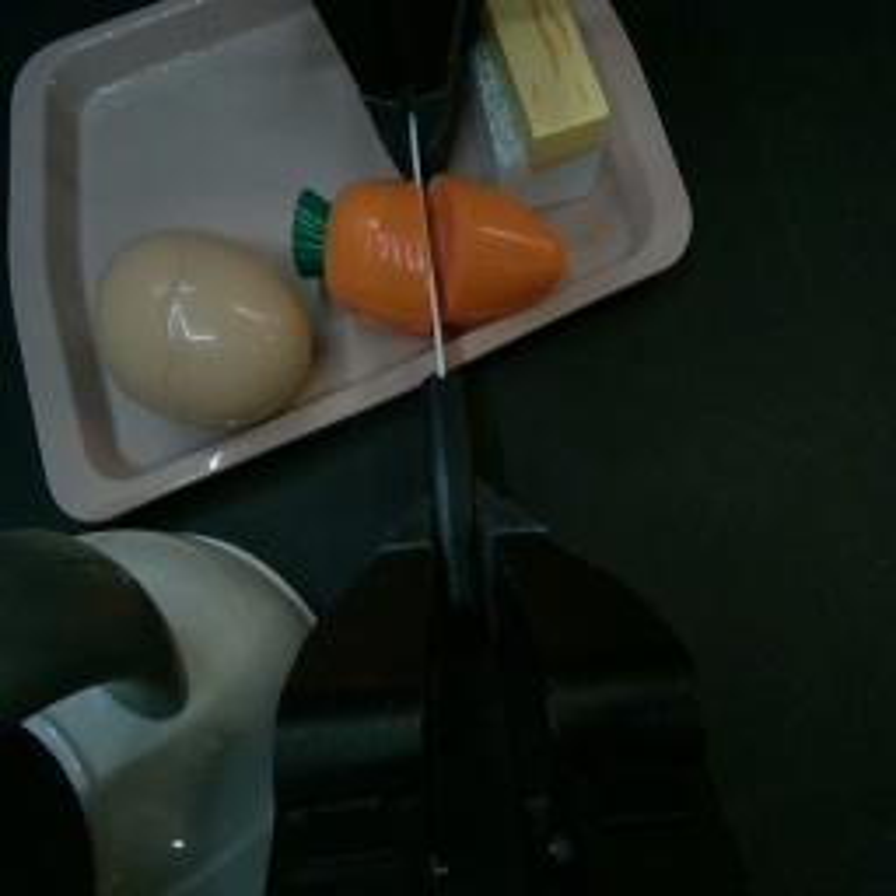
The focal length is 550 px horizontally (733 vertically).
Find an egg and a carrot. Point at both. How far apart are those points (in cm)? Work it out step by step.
Egg: pixel (201, 327), depth ≈ 15.6 cm
Carrot: pixel (491, 257), depth ≈ 17.0 cm
Gap in the image plane ≈ 8.6 cm
Depth gap = 17.0 − 15.6 = 1.4 cm
Distance = √(gap in the image plane² + depth gap²) = √(8.6² + 1.4²) = 8.7 cm
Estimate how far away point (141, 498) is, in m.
0.17
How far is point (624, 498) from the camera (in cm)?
18.1
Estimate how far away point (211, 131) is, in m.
0.21
